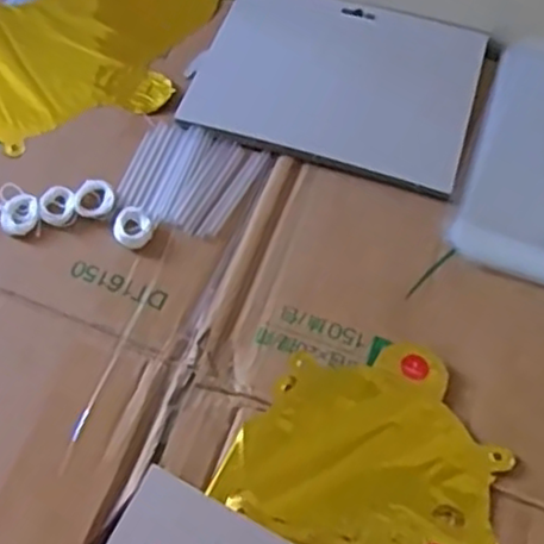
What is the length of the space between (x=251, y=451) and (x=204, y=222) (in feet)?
0.521

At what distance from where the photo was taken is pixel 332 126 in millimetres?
664

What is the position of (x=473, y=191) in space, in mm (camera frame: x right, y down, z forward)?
(129, -55, 560)

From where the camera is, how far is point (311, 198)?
21.68 inches

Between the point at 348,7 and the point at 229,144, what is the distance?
6.64 inches

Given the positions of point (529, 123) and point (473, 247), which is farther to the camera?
point (529, 123)

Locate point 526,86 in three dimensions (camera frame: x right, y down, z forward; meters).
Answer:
(0.185, -0.140, 0.634)

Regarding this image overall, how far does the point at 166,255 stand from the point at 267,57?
0.687ft

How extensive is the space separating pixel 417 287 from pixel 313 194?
9.2 cm

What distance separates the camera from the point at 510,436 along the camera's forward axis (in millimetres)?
471

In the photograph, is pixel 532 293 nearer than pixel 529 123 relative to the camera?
Yes

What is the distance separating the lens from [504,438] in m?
0.469

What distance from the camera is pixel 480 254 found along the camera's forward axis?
53.8 cm

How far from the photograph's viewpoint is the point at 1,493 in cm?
42.2

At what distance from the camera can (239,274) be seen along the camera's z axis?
0.513 metres

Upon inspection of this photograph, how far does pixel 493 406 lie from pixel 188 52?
339 mm

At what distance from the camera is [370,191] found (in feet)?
1.827

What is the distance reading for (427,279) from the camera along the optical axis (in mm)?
526

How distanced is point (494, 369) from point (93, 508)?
0.239 m

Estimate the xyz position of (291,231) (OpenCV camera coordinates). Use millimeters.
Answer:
(11, -27, 533)
